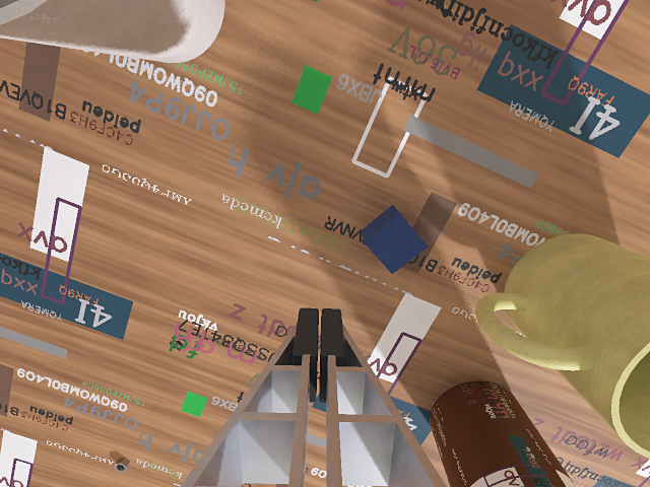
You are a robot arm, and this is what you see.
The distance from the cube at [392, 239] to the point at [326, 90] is 91 mm.
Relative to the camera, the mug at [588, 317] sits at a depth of 154 mm.
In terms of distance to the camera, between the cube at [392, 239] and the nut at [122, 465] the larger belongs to the nut.
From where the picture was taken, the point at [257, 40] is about 180 mm away.
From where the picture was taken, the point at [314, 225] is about 212 mm away.
